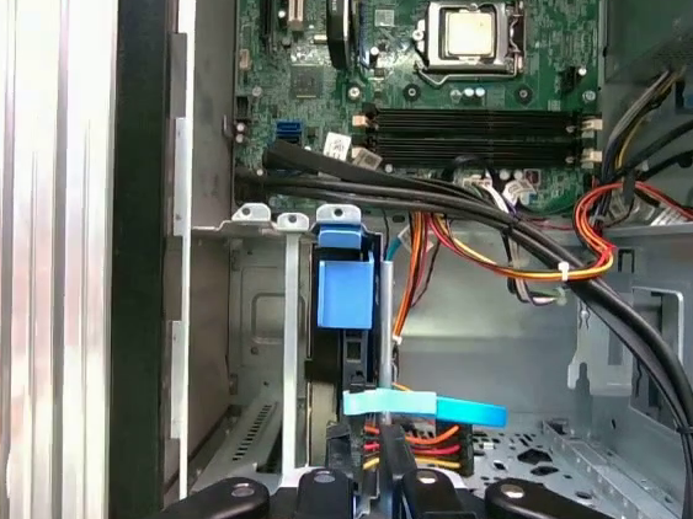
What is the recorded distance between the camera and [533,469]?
28.2 centimetres

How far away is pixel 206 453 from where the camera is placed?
251mm

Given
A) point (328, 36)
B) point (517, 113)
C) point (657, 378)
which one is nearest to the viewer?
point (657, 378)

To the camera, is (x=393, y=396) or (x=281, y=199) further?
(x=281, y=199)

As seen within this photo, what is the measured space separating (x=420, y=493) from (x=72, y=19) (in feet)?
1.309

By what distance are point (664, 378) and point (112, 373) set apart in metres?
0.231

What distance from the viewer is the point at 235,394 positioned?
34.0 centimetres

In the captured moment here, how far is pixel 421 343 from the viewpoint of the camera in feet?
1.134

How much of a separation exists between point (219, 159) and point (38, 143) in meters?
0.154

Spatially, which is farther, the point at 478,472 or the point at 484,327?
the point at 484,327

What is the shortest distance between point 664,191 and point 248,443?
0.317 metres

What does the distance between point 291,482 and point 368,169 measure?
0.513 feet

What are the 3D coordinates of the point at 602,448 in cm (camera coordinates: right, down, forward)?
(16.3, 12.0, 31.2)

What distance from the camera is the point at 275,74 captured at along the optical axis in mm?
330

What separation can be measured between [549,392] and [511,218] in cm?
15.0

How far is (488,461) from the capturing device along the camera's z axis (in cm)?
28.9

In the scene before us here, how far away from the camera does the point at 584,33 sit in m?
0.329

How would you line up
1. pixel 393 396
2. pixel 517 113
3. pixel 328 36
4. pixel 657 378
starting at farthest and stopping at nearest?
pixel 517 113
pixel 328 36
pixel 657 378
pixel 393 396

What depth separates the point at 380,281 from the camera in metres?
0.202

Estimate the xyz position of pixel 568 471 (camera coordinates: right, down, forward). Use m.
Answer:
(0.126, 0.120, 0.278)

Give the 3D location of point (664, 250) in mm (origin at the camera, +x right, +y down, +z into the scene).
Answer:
(168, -5, 259)

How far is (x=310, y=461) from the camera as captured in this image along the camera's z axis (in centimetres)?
19.6

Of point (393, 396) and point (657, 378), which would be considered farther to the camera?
point (657, 378)
